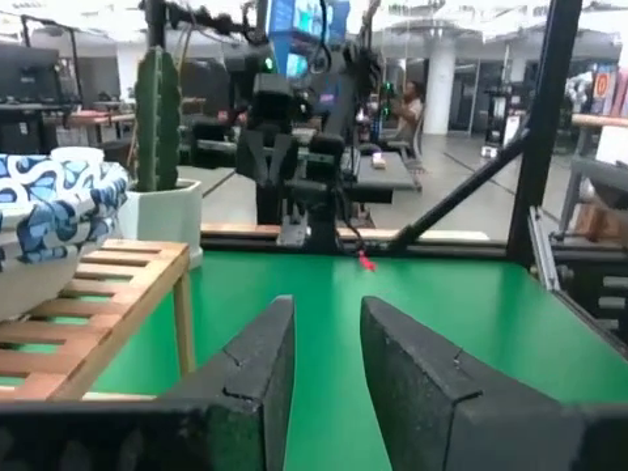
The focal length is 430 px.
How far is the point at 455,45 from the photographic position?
16.958ft

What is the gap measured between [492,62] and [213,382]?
5.961m

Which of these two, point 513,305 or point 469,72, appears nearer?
point 513,305

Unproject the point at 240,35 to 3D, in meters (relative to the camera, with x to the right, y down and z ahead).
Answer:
(-0.235, -0.629, 1.327)

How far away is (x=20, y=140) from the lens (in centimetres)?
460.8

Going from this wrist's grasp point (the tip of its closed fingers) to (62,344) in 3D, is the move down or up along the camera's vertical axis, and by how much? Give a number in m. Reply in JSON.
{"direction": "down", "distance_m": 0.035}

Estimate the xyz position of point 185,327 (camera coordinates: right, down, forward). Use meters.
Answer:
(-0.111, 0.079, 0.357)

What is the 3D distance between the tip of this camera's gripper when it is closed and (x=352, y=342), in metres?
0.431

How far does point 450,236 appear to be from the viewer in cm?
90.7

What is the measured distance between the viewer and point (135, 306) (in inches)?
9.90

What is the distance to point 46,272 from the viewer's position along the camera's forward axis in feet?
0.732

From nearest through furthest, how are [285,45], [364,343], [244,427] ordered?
[244,427] < [364,343] < [285,45]

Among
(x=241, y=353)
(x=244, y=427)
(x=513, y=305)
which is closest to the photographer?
(x=244, y=427)

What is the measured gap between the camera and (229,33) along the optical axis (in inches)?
51.46

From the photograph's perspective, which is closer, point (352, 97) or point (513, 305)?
point (513, 305)

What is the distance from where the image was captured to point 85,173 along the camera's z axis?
0.295 meters

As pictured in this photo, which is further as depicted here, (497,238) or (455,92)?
(455,92)

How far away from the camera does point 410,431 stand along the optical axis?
75 mm

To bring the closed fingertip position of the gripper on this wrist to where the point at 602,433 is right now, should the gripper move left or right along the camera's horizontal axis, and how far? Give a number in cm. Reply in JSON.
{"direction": "right", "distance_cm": 2.1}

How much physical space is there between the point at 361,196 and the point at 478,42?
487.3cm

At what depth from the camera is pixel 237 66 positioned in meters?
0.549

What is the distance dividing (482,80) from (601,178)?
2.365 metres

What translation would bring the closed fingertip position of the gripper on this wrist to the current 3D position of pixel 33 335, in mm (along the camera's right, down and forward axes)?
(-150, 32, 100)

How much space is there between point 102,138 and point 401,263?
16.887 feet

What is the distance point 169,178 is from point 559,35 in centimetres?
66.2

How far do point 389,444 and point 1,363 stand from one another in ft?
0.629

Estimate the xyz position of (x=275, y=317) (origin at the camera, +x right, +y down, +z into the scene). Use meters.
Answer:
(-0.008, 0.018, 0.091)
